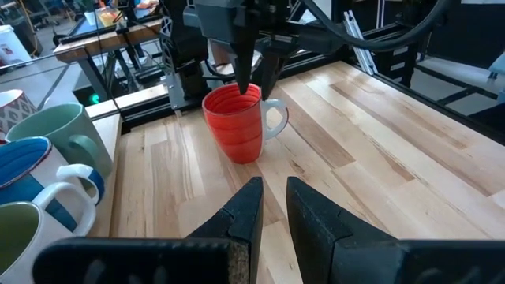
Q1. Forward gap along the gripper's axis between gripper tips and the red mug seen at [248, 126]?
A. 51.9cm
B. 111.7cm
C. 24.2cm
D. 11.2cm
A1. C

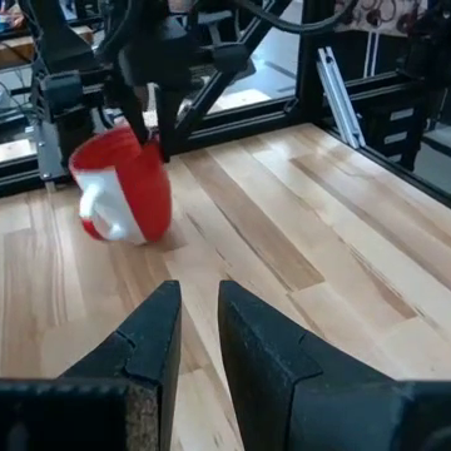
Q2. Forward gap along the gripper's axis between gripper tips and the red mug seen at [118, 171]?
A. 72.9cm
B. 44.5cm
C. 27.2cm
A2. C

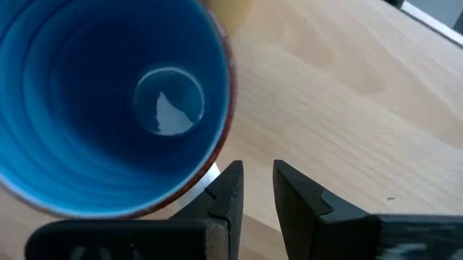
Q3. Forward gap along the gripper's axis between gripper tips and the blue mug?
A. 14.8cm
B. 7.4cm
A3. B

